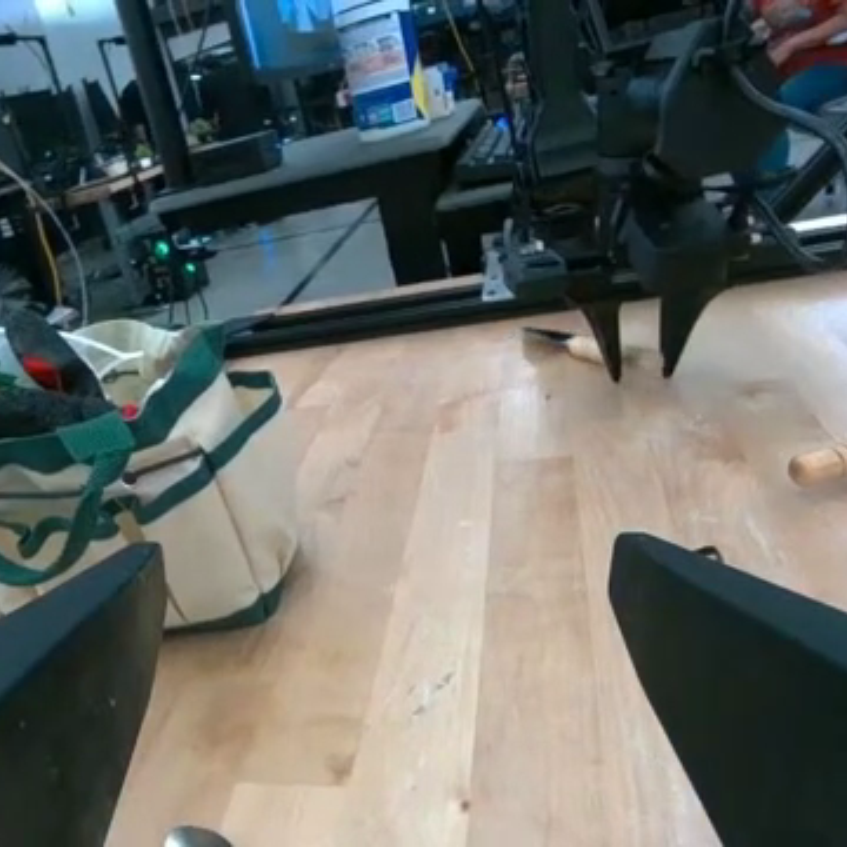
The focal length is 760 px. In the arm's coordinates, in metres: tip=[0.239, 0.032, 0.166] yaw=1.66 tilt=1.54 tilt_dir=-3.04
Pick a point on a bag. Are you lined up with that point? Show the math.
Bag: at (172, 478)
Spot straight below the gripper: below the image
Error right in the image ≈ -0.087 m
Error up in the image ≈ 0.202 m
Image right, in the arm's axes = (cos(yaw), sin(yaw)) = (cos(1.66), sin(1.66)) = (-0.089, 0.996)
Image up, in the arm's axes = (-sin(yaw), cos(yaw)) = (-0.996, -0.089)
Move = error right · image right + error up · image up = -0.087 · (-0.089, 0.996) + 0.202 · (-0.996, -0.089) = (-0.193, -0.105) m
Target = tip + move = (0.239, 0.032) + (-0.193, -0.105) = (0.046, -0.073) m
Distance to move = √((-0.193)² + (-0.105)²) = 0.220 m
Lined up (within 0.02 m)? 0.220 ≥ 0.02, so no
